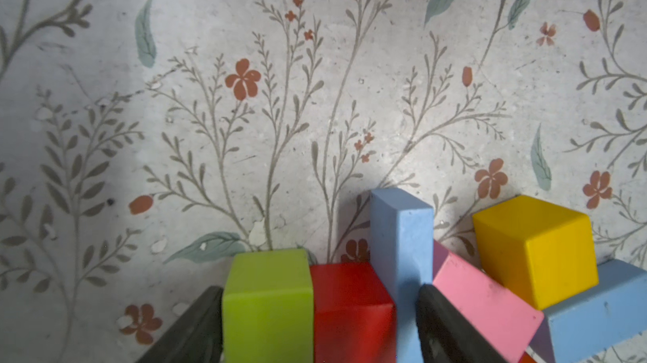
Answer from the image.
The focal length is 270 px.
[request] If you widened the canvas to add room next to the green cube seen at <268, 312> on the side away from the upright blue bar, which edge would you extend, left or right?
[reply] Left
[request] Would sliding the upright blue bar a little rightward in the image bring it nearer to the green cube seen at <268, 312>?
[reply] No
